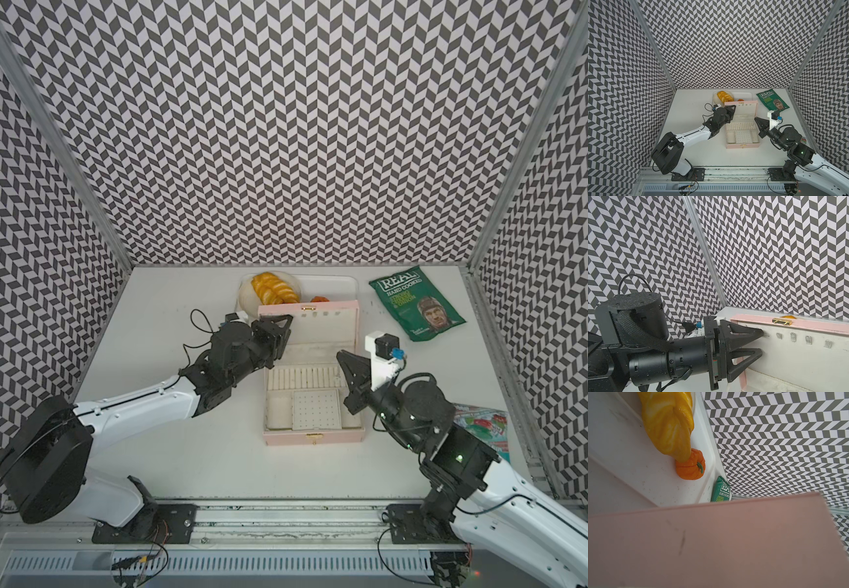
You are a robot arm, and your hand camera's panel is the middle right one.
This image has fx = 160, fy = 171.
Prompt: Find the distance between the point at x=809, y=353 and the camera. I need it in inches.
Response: 8.6 in

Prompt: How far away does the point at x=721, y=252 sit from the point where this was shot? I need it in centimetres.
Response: 81.3 cm

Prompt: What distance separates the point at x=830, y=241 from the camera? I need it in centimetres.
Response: 45.7 cm

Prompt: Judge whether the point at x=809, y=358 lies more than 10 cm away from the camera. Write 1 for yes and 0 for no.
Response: 1

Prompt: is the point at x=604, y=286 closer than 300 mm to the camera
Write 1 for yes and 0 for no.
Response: 0

